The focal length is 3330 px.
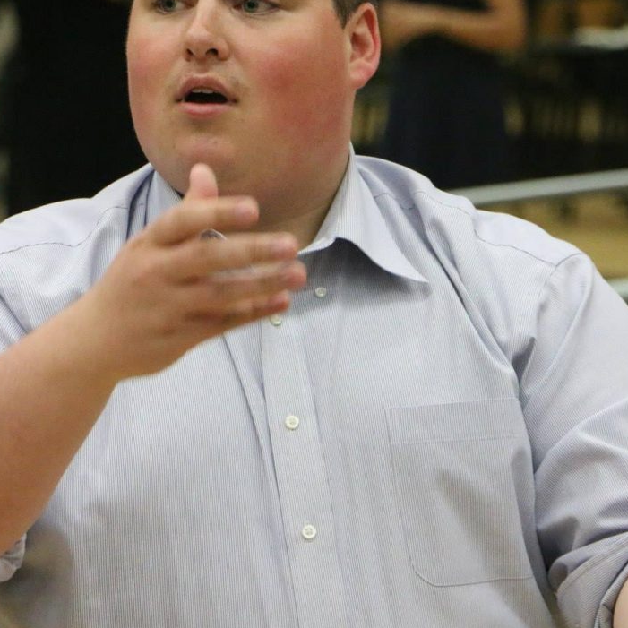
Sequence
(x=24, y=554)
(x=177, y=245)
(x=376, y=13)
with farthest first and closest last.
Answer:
(x=376, y=13), (x=24, y=554), (x=177, y=245)

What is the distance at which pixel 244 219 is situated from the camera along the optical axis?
225 cm

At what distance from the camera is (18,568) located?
2753 mm

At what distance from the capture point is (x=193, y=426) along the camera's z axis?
2874mm

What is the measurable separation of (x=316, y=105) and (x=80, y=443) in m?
0.59

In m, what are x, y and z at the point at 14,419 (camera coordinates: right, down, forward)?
(-0.22, 0.08, 2.43)

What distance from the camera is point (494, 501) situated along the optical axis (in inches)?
117

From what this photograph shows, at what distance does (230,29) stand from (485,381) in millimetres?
405

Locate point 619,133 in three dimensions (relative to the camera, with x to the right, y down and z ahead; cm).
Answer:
(141, -83, 1534)

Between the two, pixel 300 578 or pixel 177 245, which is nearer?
pixel 177 245

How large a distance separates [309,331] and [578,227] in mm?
11082

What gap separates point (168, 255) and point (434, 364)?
2.58 ft

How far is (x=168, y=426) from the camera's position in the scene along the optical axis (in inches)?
113

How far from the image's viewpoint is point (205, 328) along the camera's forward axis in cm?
233

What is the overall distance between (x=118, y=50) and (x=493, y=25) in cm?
152

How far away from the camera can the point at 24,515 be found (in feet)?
8.21

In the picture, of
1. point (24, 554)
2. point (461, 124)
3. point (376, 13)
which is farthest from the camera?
point (461, 124)

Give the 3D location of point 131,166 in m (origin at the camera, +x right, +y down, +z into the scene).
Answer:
(-0.45, -0.37, 8.23)

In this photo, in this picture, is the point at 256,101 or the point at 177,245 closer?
the point at 177,245

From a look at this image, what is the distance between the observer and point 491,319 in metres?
3.10

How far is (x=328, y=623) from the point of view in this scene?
2.80 m

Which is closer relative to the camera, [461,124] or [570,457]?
[570,457]

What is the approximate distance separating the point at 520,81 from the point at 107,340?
1302cm
